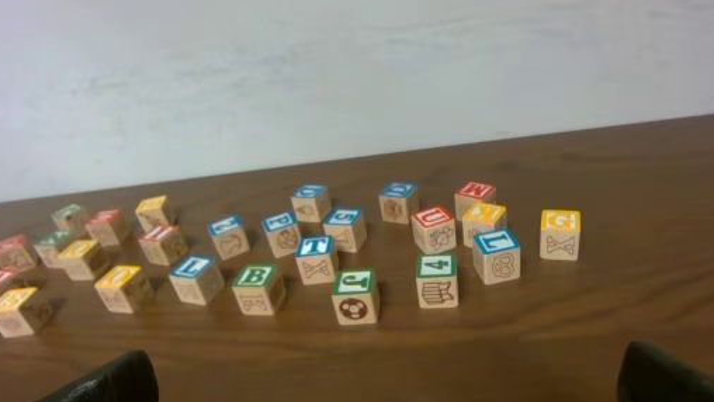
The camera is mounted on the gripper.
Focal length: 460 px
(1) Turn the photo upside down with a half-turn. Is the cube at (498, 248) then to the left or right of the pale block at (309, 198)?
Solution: left
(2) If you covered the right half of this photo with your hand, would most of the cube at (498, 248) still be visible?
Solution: no
